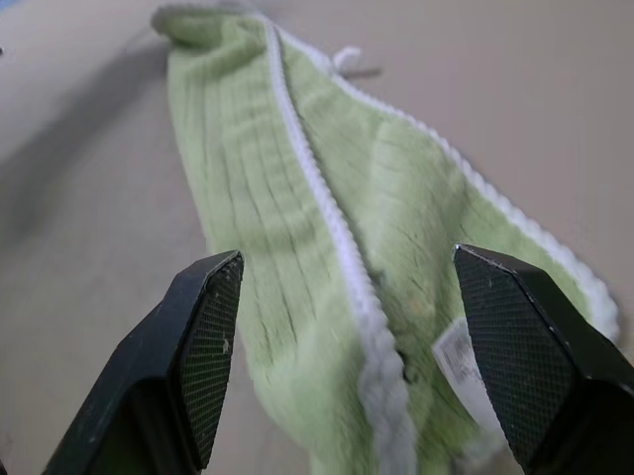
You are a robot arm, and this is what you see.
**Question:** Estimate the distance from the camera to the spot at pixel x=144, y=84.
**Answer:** about 33.1 cm

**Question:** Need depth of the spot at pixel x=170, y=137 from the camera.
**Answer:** about 27.4 cm

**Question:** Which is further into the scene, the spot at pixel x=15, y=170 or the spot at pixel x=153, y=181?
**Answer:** the spot at pixel x=15, y=170

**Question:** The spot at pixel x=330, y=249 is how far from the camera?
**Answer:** about 18.0 cm

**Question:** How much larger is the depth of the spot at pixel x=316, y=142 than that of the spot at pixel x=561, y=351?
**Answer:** about 17.4 cm

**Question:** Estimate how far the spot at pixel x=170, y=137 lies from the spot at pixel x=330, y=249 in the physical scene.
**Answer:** about 16.2 cm

